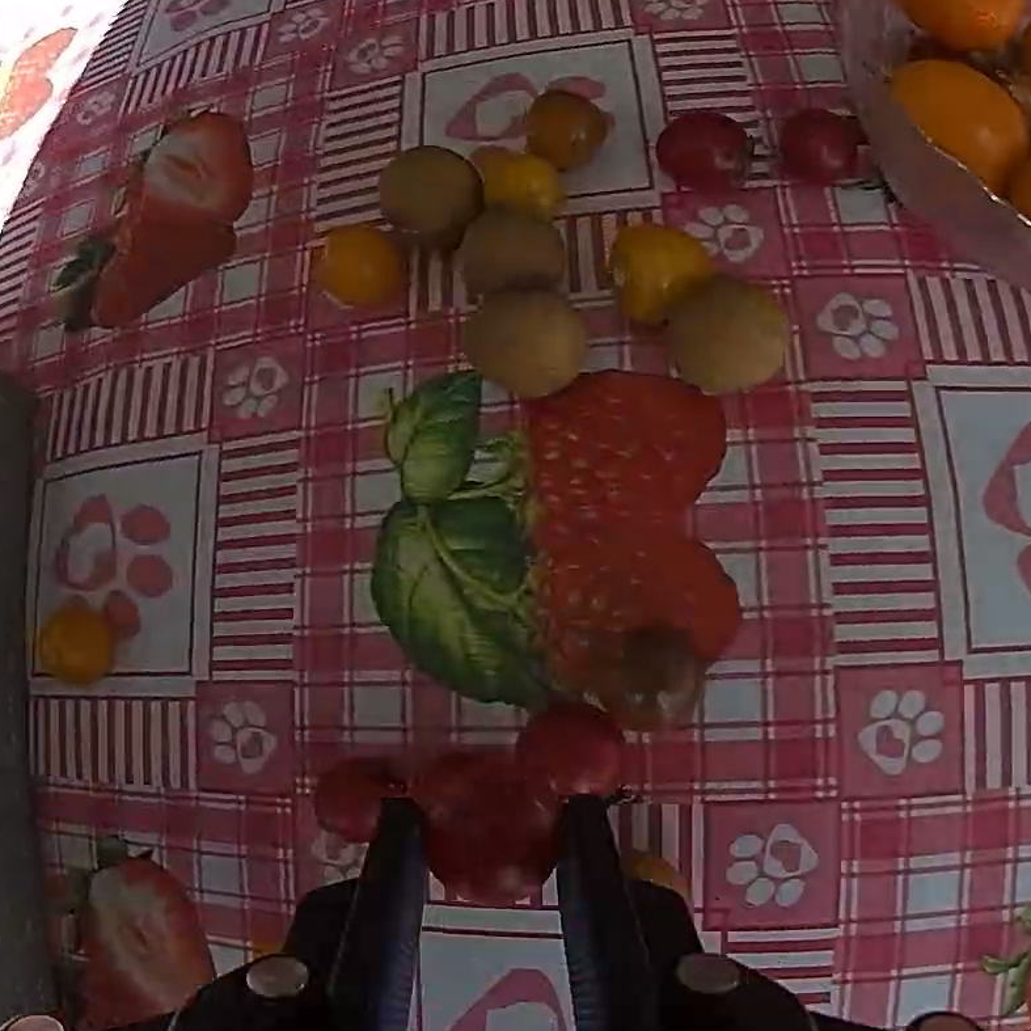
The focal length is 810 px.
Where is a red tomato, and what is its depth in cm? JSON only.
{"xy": [567, 752], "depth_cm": 15.7}
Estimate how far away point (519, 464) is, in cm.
18.5
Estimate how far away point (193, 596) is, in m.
0.205
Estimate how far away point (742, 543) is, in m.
0.169
